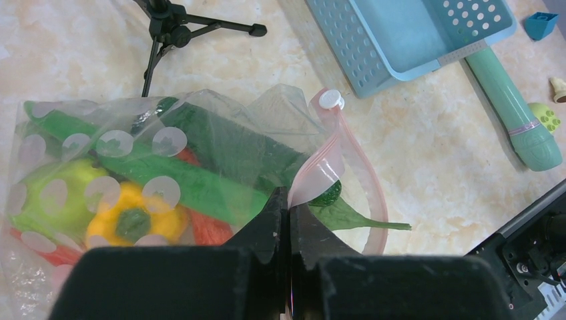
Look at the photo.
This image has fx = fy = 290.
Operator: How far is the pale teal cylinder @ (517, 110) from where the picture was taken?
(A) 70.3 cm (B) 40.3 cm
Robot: B
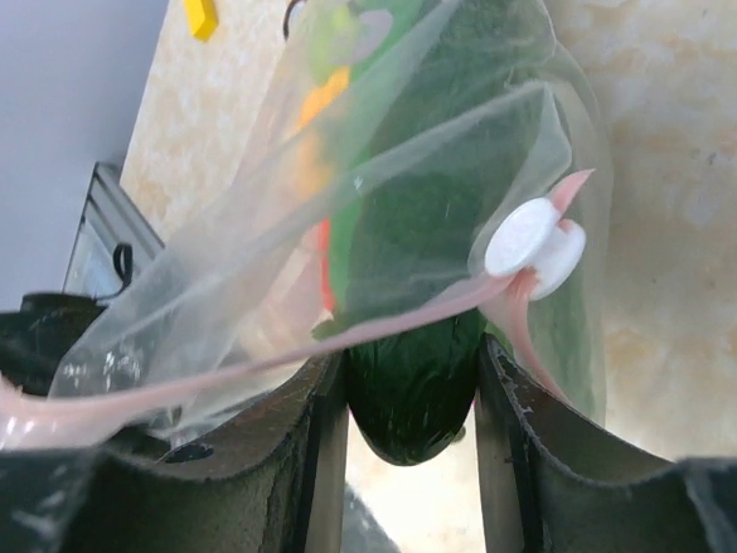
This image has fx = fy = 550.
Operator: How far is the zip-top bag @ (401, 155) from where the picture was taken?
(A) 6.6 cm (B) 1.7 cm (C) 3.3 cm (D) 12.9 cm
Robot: D
